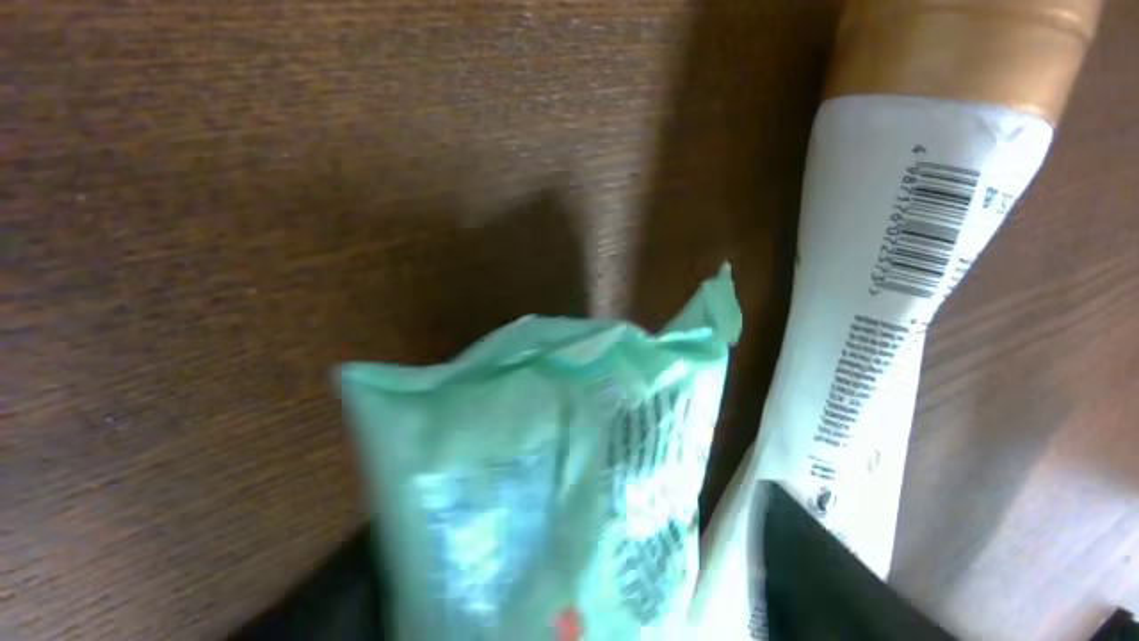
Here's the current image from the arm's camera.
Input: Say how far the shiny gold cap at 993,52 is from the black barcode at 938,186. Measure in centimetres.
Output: 2.6 centimetres.
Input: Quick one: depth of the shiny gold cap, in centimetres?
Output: 10.9 centimetres.
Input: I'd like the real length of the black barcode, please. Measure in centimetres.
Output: 2.6 centimetres.
